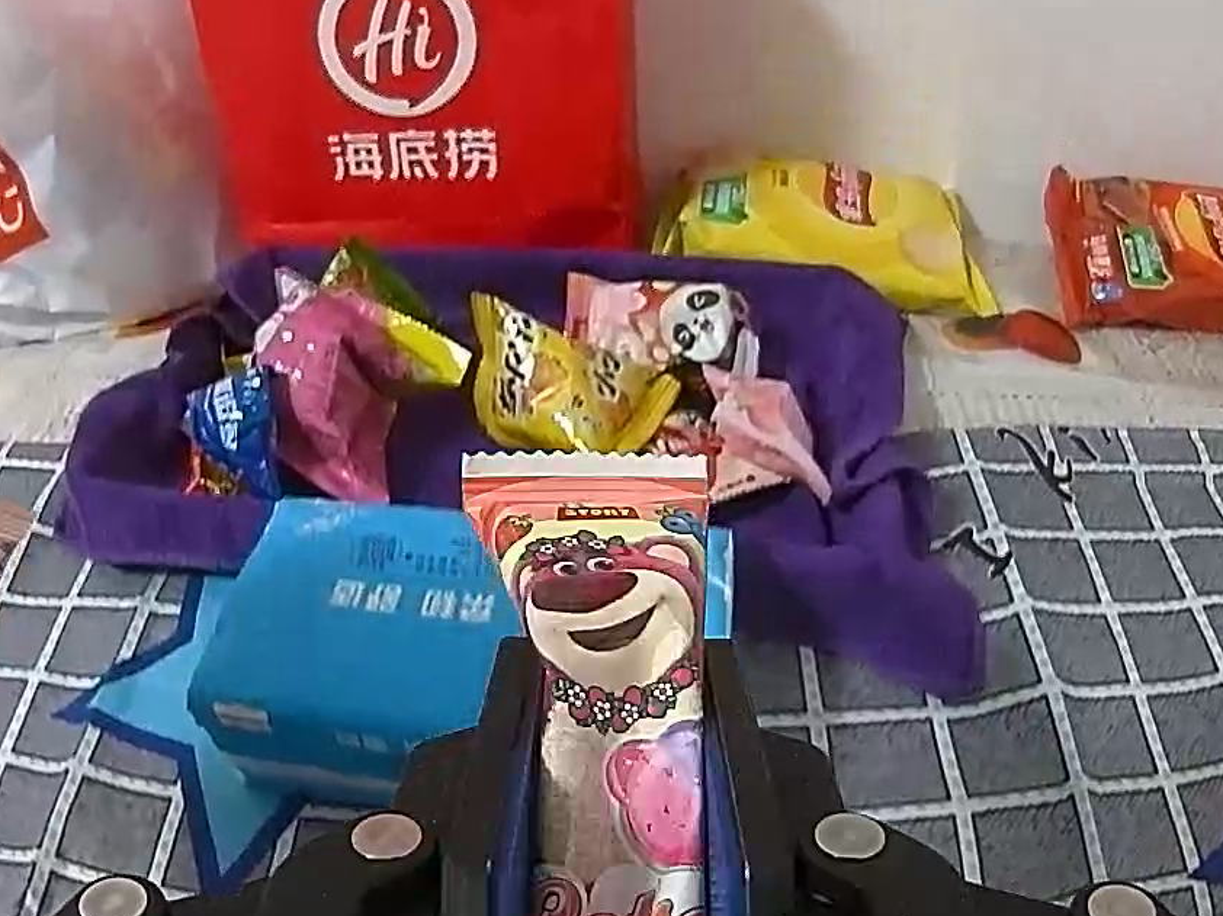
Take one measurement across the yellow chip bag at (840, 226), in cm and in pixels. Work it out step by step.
Actual size ≈ 16.4 cm
Opposite edges: (685, 190), (970, 257)
Apparent size = √((970 - 685)² + (257 - 190)²) = 293 px
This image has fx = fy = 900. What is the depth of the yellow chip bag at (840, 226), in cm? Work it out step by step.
Depth = focal length · actual size / apparent size = 900 · 16.4 / 293 = 50.4 cm
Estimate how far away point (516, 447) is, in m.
0.371
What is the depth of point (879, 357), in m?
0.389
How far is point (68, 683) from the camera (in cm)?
29.2
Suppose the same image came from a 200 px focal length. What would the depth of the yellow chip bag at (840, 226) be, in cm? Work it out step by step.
Depth = focal length · actual size / apparent size = 200 · 16.4 / 293 = 11.2 cm
